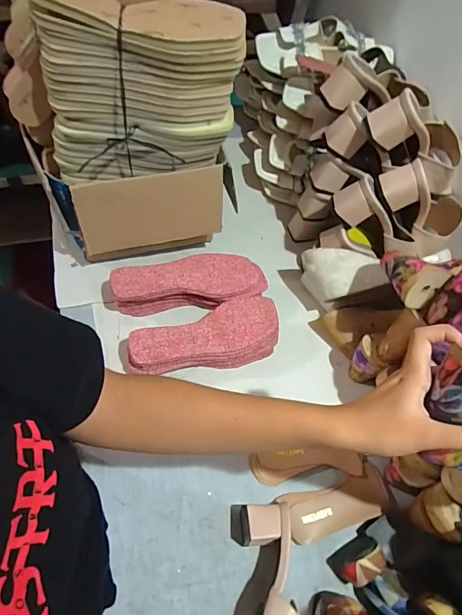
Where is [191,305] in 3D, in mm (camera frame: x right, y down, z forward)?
(-70, -2, 699)

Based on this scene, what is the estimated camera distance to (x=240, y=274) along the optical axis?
2.226ft

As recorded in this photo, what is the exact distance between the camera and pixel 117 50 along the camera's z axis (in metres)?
0.463

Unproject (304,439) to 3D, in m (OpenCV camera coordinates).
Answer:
(0.061, 0.112, 0.331)

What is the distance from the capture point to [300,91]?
0.755 m

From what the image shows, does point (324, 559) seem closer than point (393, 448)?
No

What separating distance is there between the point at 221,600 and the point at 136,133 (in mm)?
632

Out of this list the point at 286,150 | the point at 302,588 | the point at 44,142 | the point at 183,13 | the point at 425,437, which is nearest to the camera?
the point at 425,437

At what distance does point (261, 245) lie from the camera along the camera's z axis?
80.4cm

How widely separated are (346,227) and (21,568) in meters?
0.619

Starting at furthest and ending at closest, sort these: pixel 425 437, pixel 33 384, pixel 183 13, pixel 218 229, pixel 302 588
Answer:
1. pixel 218 229
2. pixel 302 588
3. pixel 183 13
4. pixel 425 437
5. pixel 33 384

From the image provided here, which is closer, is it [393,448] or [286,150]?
[393,448]

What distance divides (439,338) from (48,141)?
575 millimetres

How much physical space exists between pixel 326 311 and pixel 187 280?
245 millimetres

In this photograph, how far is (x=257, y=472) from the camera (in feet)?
1.885

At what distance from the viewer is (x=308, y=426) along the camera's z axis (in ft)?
1.078

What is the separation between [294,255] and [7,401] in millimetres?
660

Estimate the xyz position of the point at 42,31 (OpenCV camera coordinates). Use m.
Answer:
(-0.204, -0.296, 0.442)

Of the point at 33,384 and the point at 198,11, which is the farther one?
the point at 198,11

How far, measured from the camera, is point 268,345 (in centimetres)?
65.8

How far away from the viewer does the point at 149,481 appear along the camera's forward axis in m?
0.545

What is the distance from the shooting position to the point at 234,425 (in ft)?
1.119

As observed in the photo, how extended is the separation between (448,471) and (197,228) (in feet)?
1.646
